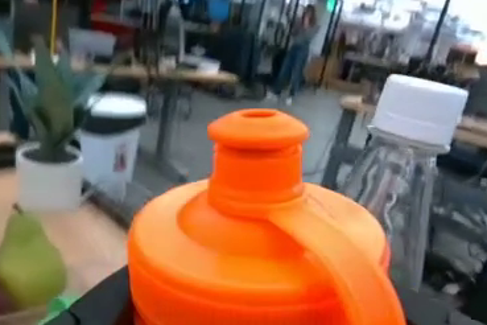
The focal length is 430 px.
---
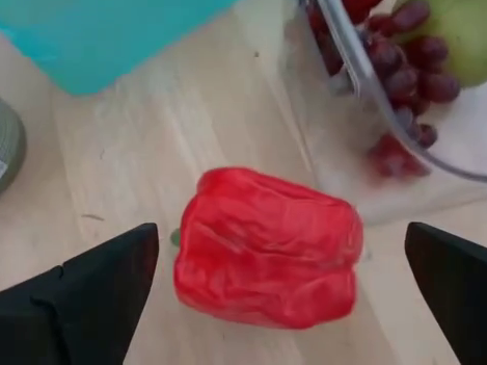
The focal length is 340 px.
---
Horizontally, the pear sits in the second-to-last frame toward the left.
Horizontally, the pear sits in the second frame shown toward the right.
